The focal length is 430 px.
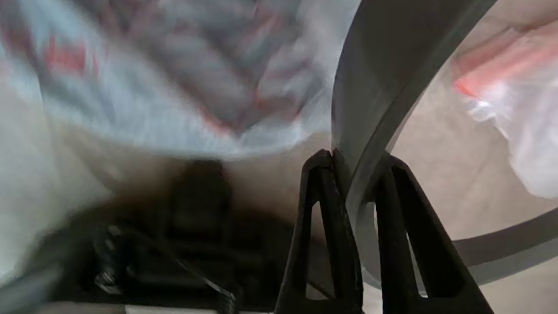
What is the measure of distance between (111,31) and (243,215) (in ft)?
1.486

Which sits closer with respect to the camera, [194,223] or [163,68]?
[163,68]

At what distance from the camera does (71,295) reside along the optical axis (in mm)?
418

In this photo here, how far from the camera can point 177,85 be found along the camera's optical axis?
257 millimetres

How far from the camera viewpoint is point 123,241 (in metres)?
0.423

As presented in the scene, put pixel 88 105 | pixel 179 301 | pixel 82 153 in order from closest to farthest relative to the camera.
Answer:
pixel 88 105 → pixel 179 301 → pixel 82 153

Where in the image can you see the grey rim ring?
(377, 60)

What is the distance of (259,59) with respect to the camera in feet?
0.900

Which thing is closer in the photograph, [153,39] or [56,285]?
[153,39]

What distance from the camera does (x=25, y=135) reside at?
0.596 metres

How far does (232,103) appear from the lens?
0.262 m

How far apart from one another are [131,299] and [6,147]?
0.325 metres

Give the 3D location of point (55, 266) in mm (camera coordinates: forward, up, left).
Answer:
(452, -111, 224)

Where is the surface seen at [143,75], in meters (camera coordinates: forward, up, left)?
(0.249, 0.045, 0.074)

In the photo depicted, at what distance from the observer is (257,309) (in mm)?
427

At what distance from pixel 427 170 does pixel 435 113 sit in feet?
0.323

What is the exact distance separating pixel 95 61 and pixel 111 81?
1.3 cm

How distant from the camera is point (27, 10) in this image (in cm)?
23.2
